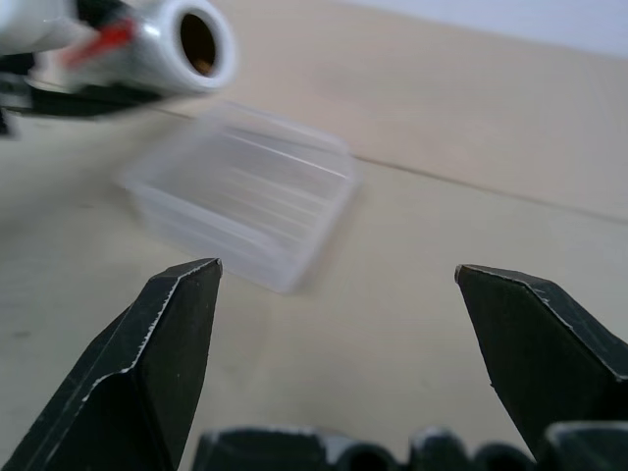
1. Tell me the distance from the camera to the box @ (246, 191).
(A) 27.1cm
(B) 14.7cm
A
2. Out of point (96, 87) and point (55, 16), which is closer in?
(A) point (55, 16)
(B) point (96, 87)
A
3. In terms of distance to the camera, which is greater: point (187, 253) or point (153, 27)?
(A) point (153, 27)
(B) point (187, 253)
B
